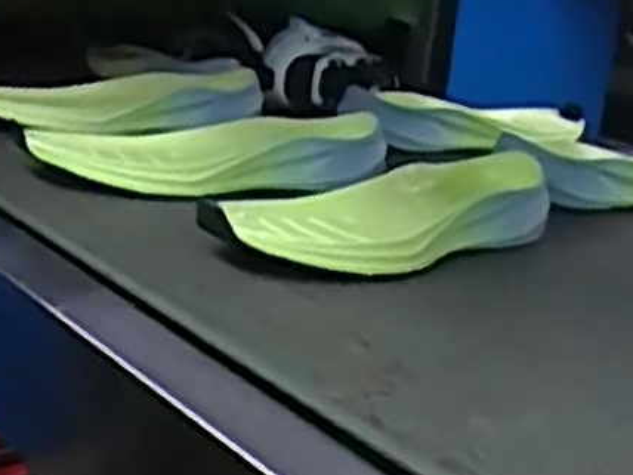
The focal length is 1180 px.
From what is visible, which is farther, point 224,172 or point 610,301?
point 224,172

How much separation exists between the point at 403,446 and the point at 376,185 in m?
0.357

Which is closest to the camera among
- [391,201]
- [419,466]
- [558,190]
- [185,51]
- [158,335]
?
[419,466]

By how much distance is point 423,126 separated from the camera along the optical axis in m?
1.049

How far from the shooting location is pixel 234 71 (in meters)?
1.121

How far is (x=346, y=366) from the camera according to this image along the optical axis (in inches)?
22.08

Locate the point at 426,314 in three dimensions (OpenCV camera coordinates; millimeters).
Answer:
(62, 43, 657)

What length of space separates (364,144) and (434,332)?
32.2 centimetres

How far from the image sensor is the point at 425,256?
0.739 m

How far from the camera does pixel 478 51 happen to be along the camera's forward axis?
5.153 feet

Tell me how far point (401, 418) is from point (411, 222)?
274mm

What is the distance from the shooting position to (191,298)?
639 mm

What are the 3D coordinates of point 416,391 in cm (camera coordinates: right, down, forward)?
(4.7, 7.3, 55.6)

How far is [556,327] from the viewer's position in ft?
2.122

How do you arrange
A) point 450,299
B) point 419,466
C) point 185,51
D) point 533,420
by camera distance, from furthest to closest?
point 185,51, point 450,299, point 533,420, point 419,466

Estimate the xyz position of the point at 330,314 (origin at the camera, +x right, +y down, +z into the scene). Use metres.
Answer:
(0.008, 0.042, 0.639)

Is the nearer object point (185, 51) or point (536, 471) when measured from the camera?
point (536, 471)

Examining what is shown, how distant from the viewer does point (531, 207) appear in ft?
2.678

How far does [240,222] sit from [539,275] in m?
0.200

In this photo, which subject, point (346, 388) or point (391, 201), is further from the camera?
point (391, 201)

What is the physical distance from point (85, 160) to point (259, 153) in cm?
12.8

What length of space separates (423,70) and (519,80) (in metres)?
0.222

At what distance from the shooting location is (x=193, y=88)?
41.91 inches
